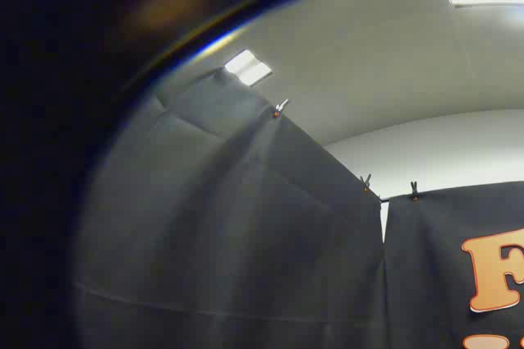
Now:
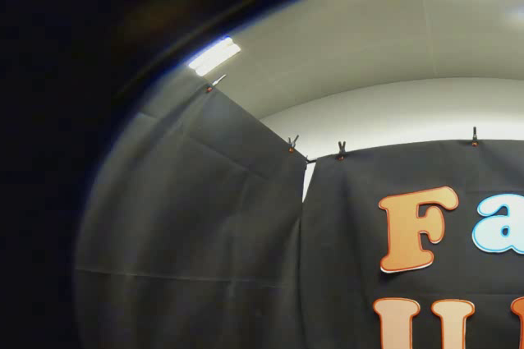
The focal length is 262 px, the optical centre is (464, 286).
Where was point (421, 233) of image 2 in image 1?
[506, 274]
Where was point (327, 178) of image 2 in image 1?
[404, 219]
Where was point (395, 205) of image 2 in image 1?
[478, 248]
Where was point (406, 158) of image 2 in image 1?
[480, 200]
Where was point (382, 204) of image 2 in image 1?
[465, 246]
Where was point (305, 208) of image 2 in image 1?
[387, 249]
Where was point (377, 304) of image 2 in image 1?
[467, 341]
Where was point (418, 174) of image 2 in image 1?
[495, 216]
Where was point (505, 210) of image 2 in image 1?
out of view
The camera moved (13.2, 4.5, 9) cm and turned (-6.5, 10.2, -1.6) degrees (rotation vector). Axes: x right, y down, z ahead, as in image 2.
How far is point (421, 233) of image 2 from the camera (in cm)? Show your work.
In image 1: (506, 274)
Lens distortion: too large to triangulate
Depth by eye ≈ 86.1 cm
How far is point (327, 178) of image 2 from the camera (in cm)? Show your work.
In image 1: (404, 219)
Lens distortion: too large to triangulate
Depth by eye ≈ 90.5 cm
